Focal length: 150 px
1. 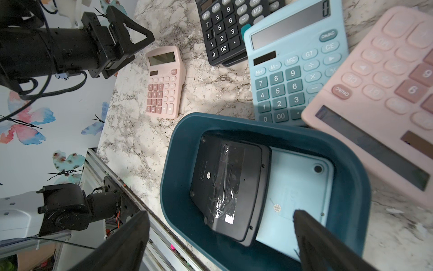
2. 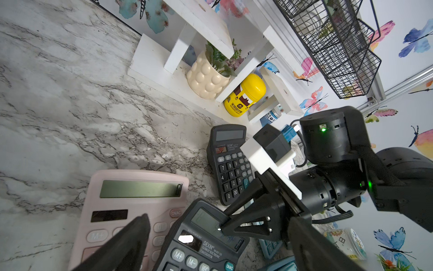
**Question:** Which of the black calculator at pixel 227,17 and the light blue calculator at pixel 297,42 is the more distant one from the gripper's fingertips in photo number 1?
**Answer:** the black calculator

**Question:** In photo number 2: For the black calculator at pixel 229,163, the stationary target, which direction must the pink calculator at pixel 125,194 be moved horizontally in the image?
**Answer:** right

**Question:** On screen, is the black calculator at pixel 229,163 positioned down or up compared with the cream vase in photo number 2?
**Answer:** down

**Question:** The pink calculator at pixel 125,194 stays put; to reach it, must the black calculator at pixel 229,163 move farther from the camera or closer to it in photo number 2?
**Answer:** closer

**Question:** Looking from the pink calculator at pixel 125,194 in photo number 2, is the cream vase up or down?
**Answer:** up

